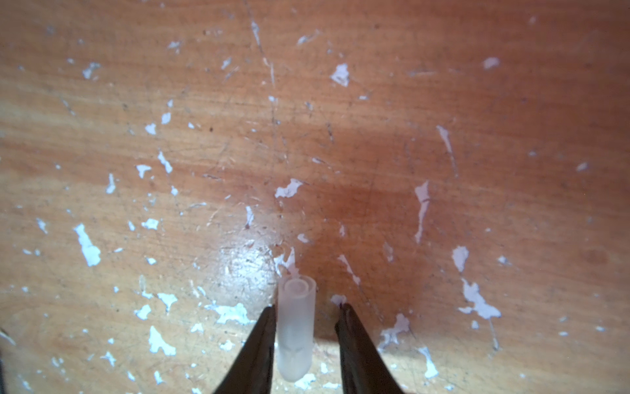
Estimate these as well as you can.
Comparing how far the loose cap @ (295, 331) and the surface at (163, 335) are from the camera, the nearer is the loose cap @ (295, 331).
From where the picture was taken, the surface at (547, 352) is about four inches away.
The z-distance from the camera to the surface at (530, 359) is four inches.
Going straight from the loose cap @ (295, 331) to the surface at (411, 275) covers two inches.
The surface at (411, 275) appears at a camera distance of four inches.
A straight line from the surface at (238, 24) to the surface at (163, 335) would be five inches long.
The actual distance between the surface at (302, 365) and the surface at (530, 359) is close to four inches.
